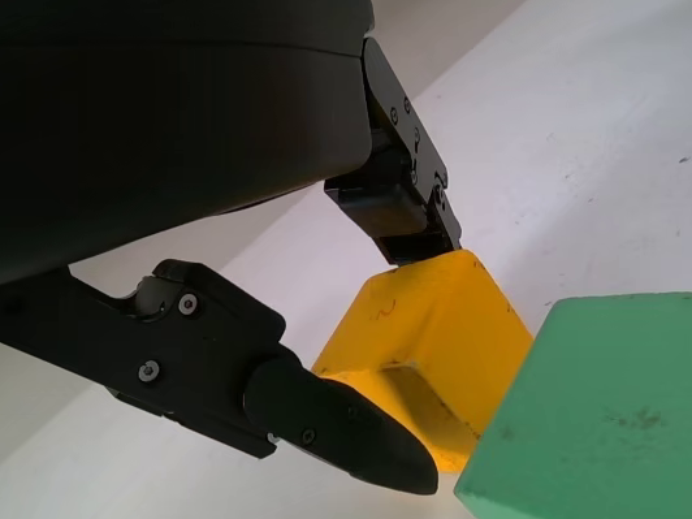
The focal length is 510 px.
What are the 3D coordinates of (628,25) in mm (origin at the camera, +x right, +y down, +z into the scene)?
(156, -129, 289)

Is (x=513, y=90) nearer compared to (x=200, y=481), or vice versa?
(x=200, y=481)

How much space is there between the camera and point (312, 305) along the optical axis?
0.282 m

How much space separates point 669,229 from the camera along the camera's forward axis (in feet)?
0.594

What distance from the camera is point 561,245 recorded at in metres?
0.206

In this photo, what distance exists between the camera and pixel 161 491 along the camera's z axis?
243mm

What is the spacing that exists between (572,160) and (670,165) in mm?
43

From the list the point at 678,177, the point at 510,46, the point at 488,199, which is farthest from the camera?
the point at 510,46

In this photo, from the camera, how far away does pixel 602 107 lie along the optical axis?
0.826ft

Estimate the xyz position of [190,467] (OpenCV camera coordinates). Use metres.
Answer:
(-0.076, 0.101, 0.242)

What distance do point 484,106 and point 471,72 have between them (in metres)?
0.056

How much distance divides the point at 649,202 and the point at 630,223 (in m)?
0.011

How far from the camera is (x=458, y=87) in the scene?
1.175 feet

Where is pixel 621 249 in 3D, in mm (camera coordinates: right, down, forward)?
(99, -4, 187)

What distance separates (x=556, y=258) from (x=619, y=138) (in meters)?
0.071

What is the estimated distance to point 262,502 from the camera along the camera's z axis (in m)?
0.199

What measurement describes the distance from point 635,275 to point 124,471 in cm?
26.9

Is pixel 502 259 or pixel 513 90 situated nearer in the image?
pixel 502 259

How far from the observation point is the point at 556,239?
20.9 cm

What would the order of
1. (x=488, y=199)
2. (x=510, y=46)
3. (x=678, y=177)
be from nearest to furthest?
(x=678, y=177)
(x=488, y=199)
(x=510, y=46)

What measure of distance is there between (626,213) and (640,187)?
0.57 inches

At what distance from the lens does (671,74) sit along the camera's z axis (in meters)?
0.239

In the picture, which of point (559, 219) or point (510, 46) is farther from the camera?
point (510, 46)
